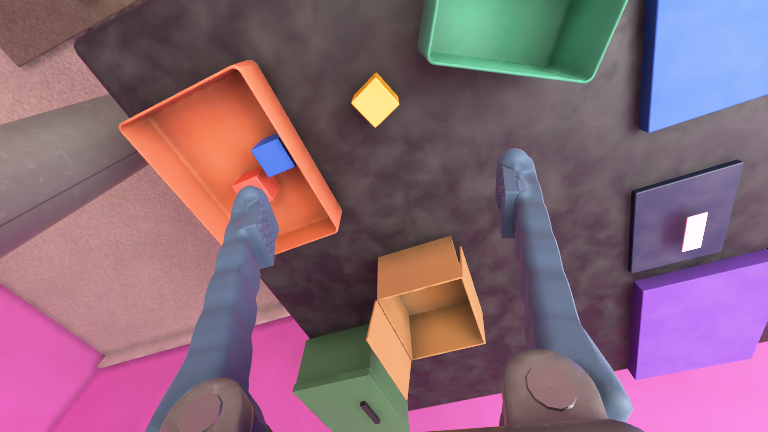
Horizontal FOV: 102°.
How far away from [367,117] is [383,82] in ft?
0.138

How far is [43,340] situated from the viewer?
1.675 meters

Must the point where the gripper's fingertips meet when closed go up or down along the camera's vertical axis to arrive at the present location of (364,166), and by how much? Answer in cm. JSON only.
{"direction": "up", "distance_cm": 5.3}

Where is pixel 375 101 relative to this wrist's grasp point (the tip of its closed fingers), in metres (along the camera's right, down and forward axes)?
(-0.008, -0.109, 0.158)

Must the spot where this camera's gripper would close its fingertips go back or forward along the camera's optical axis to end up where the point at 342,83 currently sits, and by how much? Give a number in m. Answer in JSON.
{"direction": "forward", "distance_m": 0.184}

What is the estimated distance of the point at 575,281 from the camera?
0.530m

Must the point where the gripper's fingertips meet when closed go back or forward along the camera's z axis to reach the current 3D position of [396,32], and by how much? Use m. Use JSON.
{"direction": "forward", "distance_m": 0.156}

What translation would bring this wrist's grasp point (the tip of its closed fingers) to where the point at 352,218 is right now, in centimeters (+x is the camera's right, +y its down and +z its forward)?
(-4.5, 1.7, 28.4)

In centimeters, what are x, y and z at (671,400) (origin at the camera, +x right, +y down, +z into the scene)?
(74.2, 47.6, 80.3)

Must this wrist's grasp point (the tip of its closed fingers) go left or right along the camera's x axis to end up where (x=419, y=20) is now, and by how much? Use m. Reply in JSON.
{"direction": "right", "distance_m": 0.039}

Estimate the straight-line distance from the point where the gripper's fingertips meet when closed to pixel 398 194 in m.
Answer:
0.264

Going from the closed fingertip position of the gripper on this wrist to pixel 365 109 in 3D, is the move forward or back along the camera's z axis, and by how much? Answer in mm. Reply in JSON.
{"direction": "forward", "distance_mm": 162}

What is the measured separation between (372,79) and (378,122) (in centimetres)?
4.4

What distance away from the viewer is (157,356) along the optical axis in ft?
5.758

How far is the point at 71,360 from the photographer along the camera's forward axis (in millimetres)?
1760

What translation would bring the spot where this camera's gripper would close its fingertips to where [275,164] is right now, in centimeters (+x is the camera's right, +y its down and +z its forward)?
(-12.7, -4.8, 19.2)

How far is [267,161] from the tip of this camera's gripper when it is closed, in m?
0.239

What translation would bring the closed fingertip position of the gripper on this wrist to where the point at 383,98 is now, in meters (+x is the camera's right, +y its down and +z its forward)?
(0.001, -0.112, 0.156)

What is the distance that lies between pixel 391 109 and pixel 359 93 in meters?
0.038

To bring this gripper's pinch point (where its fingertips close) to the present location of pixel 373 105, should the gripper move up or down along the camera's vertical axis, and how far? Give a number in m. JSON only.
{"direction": "up", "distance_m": 0.106}
